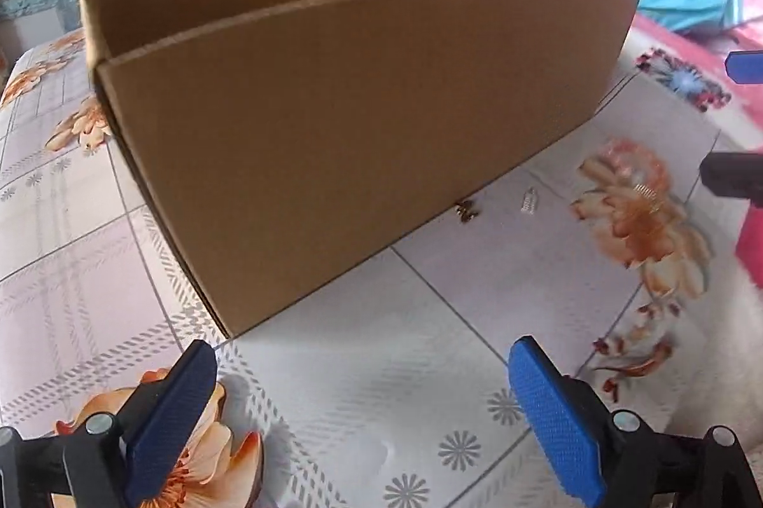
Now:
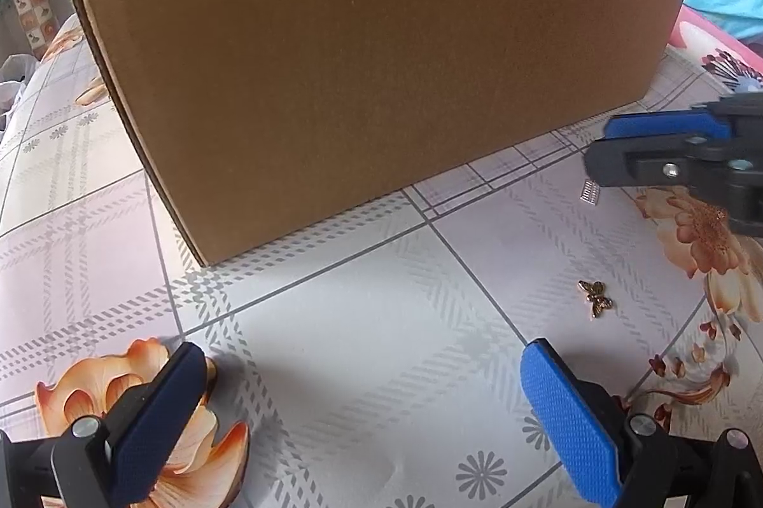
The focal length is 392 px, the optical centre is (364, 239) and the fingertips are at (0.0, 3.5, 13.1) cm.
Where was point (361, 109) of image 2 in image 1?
[357, 180]
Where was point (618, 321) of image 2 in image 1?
[563, 312]
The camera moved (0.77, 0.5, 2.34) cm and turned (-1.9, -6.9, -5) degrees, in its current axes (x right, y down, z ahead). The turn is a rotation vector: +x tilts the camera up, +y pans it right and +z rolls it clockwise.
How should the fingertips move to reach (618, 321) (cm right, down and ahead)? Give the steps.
In image 1: (563, 312)
Lens distortion: too large to triangulate
Depth by eye ≈ 12.3 cm
Right of the camera ≈ 9.6 cm
Down from the camera ≈ 3.1 cm
From the fingertips = (right, down, depth) - fingertips = (9.6, 3.1, 12.3) - (0.0, 3.5, 13.1) = (9.6, -0.4, -0.8) cm
Between the fingers? no
